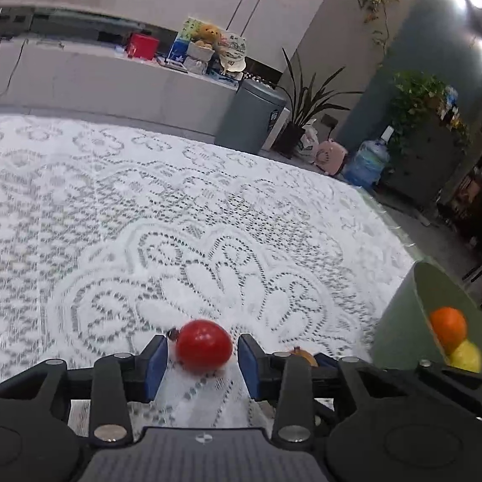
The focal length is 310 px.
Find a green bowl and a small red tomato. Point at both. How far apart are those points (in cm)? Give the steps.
Green bowl: pixel (405, 338), depth: about 18.4 cm
Small red tomato: pixel (202, 342), depth: about 16.8 cm
Offset in the image plane: about 14.3 cm
Depth offset = 18.4 - 16.8 = 1.6 cm
Distance = sqrt(offset in the image plane^2 + depth offset^2) = sqrt(14.3^2 + 1.6^2) = 14.4 cm
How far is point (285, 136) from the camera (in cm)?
187.7
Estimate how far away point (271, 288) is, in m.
0.261
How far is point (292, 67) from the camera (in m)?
1.673
